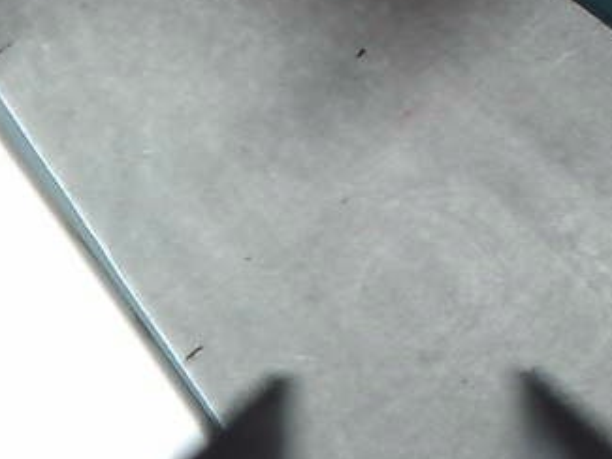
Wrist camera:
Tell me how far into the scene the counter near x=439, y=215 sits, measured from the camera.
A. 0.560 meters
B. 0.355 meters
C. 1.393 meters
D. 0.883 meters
B
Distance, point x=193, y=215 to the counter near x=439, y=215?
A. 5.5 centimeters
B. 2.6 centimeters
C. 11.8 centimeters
C
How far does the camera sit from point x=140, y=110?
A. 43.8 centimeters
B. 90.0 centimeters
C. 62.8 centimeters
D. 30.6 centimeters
A
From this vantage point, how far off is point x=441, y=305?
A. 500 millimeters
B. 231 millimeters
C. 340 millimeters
C
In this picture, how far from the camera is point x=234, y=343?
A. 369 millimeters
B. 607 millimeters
A
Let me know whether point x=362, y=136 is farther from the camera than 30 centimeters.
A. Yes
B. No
A
